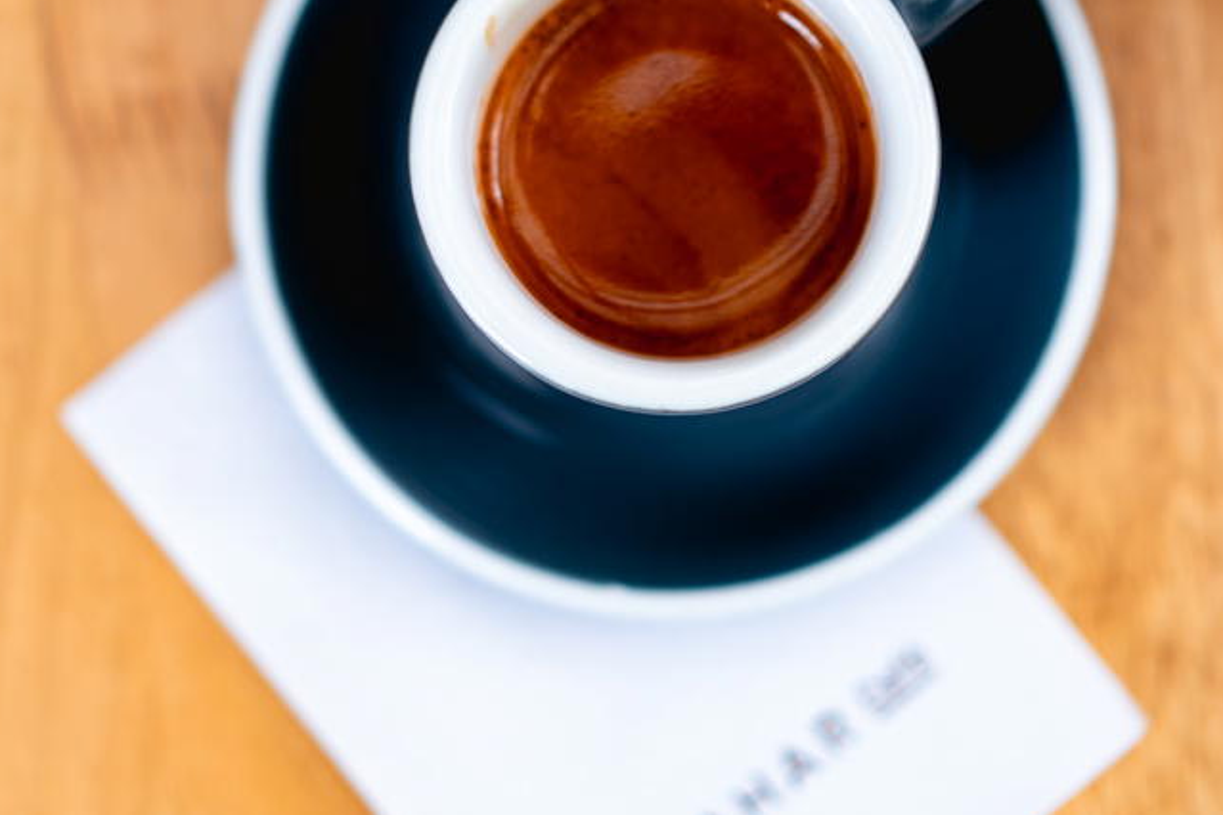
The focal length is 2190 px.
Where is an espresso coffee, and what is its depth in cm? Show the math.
Position in the image: (676, 157)
Edge pixels: (492, 88), (864, 226)
Size in the image = √((864 - 492)² + (226 - 88)²) = 397 px
Actual size ≈ 5.2 cm
Distance from the camera = focal length · actual size / size in the image = 2190 · 5.2 / 397 = 28.7 cm
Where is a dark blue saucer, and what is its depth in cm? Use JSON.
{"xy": [642, 463], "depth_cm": 28.6}
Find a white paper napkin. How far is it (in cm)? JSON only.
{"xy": [617, 735], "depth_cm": 29.5}
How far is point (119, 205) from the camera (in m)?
0.304
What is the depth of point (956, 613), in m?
0.296
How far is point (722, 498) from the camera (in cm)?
28.4
